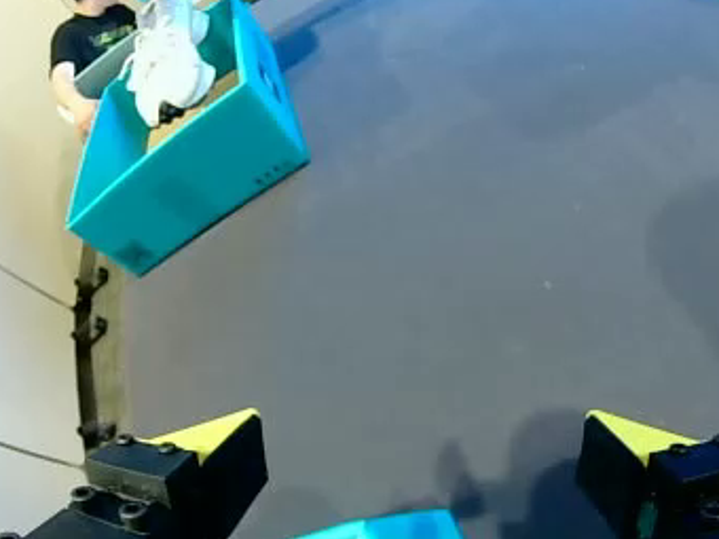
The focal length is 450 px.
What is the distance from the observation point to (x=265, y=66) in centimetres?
56.2

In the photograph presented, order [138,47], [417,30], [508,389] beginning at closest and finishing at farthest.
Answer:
[508,389] < [138,47] < [417,30]

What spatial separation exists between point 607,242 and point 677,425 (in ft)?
0.542

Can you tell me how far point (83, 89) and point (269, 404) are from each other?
4.559 feet

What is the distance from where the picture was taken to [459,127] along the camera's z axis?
18.17 inches

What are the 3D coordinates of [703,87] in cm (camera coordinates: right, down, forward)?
(36.5, -19.7, 34.8)

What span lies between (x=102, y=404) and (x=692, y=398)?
207.0 cm

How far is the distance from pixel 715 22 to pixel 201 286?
74.2 centimetres

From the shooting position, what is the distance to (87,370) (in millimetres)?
1811

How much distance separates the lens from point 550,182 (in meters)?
0.383

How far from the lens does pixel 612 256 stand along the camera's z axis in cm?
32.7

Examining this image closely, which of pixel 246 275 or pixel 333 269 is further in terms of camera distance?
pixel 246 275

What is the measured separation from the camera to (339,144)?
0.529 meters

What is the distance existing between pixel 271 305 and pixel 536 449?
29.1 cm

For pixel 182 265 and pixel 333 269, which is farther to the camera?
pixel 182 265

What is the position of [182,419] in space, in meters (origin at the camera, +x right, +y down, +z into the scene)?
(-0.197, 0.163, 0.446)

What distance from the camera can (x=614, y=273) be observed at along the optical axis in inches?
12.65

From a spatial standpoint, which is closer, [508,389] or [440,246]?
[508,389]

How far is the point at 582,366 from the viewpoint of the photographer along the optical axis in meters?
0.302

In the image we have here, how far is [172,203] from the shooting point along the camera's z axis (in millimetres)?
514

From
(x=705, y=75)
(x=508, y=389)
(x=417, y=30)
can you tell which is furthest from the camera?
(x=417, y=30)

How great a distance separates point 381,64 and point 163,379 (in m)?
0.497

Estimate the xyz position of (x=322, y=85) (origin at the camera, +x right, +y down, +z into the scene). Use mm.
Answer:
(-59, -264, 609)
